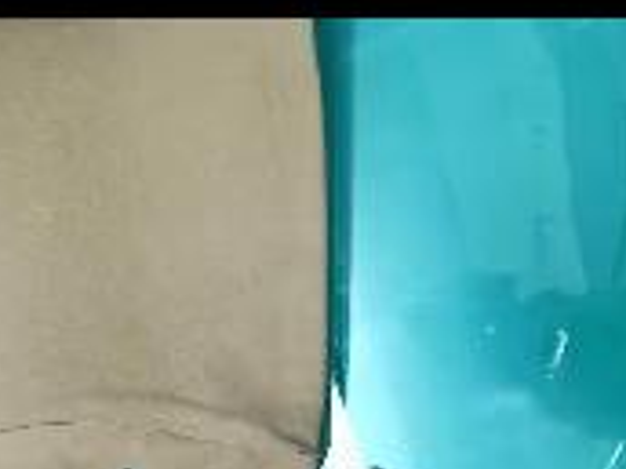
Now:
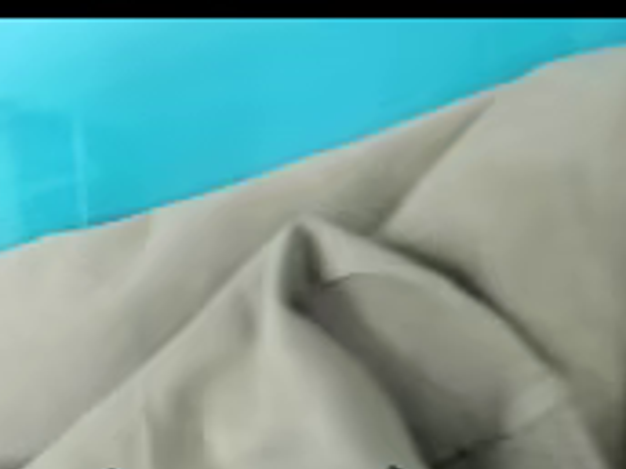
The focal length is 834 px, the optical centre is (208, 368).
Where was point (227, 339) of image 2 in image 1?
out of view
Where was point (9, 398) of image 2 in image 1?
out of view
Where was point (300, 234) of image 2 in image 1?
out of view
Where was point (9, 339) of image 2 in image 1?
out of view
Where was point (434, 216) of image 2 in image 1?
out of view
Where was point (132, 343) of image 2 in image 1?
out of view
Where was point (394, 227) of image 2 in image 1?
out of view
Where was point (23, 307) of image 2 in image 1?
out of view
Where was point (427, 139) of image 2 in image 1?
out of view
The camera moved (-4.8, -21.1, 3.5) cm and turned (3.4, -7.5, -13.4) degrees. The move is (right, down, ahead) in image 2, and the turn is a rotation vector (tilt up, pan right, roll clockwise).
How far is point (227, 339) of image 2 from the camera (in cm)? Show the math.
Same point in image 1: out of view, so can't triangulate
Depth by eye ~ 21.5 cm
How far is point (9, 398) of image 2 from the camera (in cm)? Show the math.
Same point in image 1: out of view, so can't triangulate
Depth by eye ~ 29.9 cm
